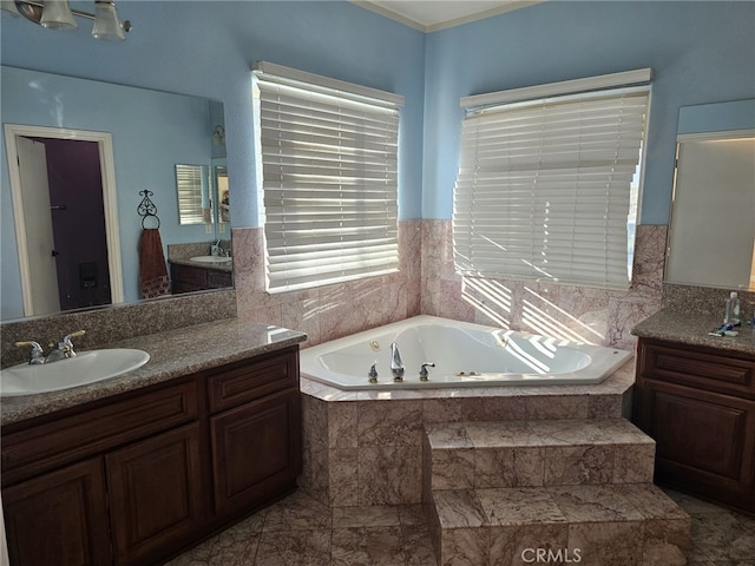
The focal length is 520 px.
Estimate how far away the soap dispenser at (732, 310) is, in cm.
267.6
